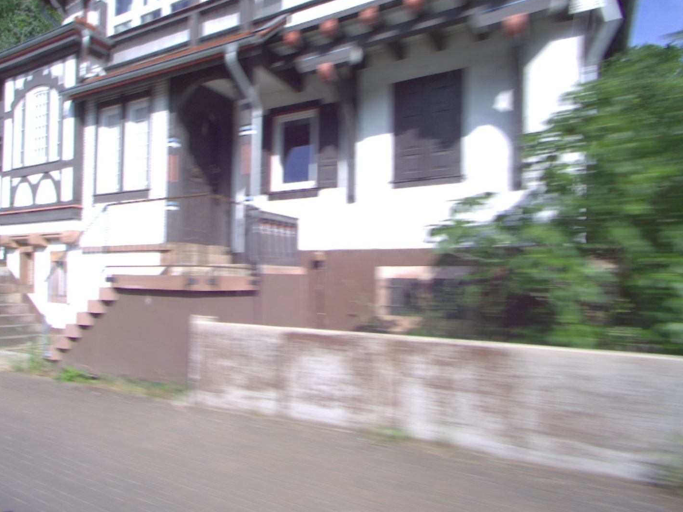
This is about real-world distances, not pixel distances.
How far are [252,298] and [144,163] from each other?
307 cm

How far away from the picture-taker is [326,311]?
25.0 ft

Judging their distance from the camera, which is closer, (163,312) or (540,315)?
(540,315)

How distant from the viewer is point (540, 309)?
634cm

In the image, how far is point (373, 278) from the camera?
23.9 feet

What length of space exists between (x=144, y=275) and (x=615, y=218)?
17.1 ft

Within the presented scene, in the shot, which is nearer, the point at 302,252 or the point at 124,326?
the point at 124,326

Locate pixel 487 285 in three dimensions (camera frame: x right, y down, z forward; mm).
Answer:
(1569, 307, 5336)

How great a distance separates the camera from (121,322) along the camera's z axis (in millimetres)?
6136

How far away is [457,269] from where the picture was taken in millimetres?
6805

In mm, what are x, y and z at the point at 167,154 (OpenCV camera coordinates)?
(-2771, -1552, 7330)

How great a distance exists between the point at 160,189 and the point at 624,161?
6.08 m

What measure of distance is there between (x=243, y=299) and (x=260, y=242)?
2.74 ft

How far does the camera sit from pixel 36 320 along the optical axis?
8693mm

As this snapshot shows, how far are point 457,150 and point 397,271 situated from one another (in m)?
1.84

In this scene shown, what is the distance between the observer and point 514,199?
6.60 meters

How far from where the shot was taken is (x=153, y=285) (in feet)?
19.0

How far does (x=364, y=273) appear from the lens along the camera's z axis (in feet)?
24.2

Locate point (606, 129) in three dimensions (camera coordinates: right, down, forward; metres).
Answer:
(2.12, -0.97, 4.08)

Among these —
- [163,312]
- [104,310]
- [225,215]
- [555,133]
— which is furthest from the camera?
[225,215]

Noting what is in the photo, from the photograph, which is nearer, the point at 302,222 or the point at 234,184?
the point at 302,222

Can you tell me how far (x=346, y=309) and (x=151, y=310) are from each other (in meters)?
2.98

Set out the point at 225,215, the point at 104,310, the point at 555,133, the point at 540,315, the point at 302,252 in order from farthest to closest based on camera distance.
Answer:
the point at 225,215 → the point at 302,252 → the point at 104,310 → the point at 540,315 → the point at 555,133
